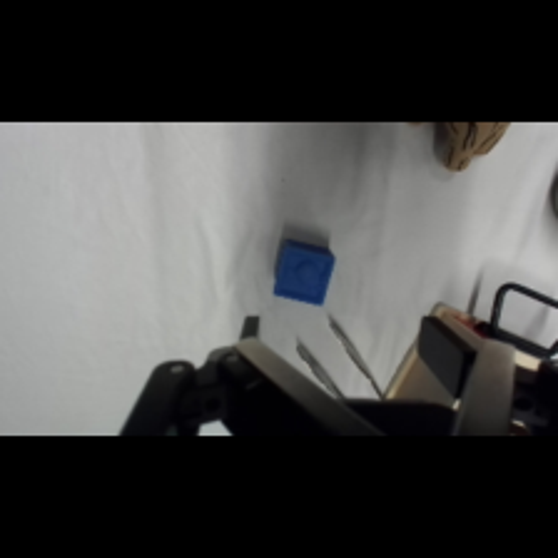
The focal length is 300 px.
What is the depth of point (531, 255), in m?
0.358
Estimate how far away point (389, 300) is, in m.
0.376
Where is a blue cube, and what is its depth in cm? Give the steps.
Pixel: (305, 272)
Edge pixels: (279, 266), (330, 279)
Size in pixels = √((330 − 279)² + (279 − 266)²) = 53 px
Actual size ≈ 5.6 cm
Distance from the camera = focal length × actual size / size in pixels = 300 × 5.6 / 53 = 31.7 cm
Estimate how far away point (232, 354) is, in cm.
10.7
